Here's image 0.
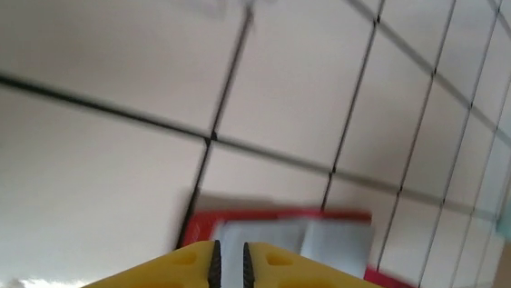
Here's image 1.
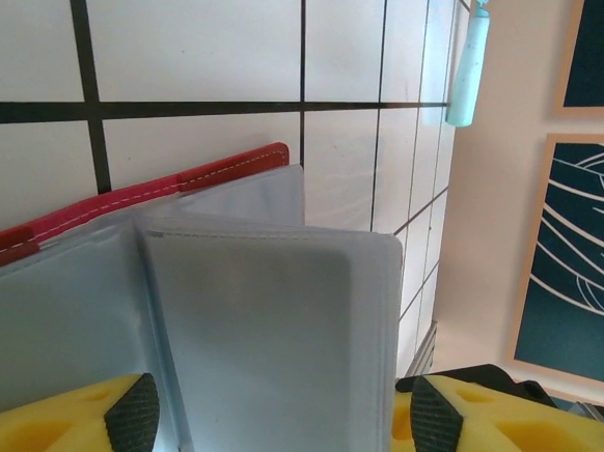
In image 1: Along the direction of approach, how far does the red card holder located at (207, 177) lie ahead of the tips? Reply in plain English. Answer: About 54 mm along the axis.
